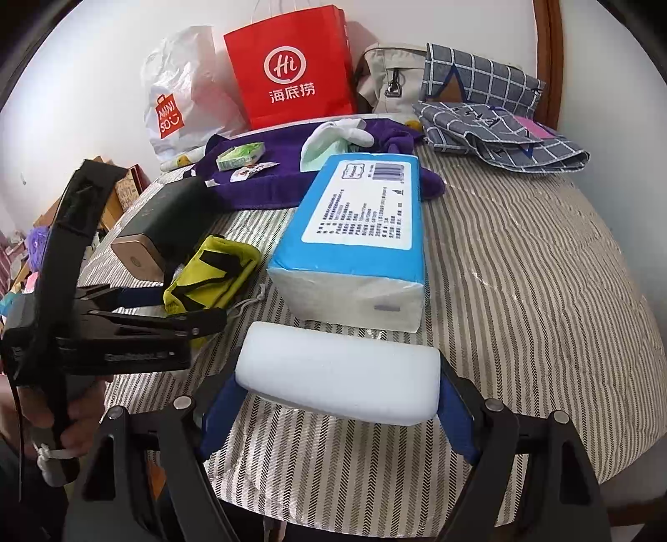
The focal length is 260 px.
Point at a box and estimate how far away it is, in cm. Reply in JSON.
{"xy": [346, 262], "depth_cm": 13.6}
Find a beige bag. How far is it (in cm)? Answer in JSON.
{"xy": [390, 70], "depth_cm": 36.0}
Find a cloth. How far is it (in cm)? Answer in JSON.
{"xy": [279, 187], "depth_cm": 26.8}
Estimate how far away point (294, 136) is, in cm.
39.9
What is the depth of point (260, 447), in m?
0.132
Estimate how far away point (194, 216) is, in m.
0.260
